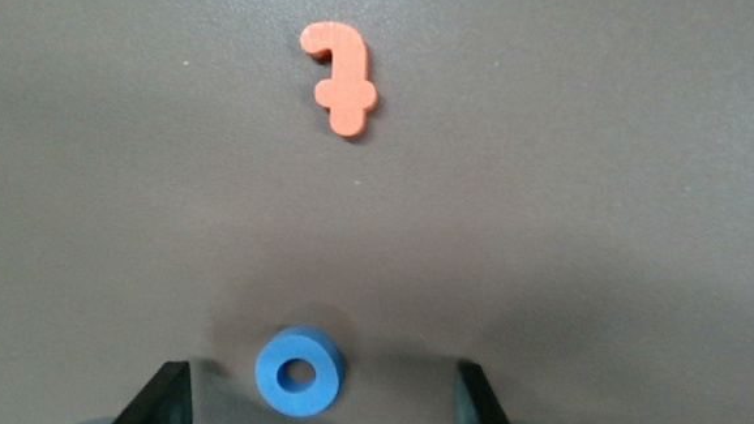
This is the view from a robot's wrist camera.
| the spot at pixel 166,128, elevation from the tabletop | 0.0 centimeters |
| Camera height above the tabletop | 14.5 centimeters |
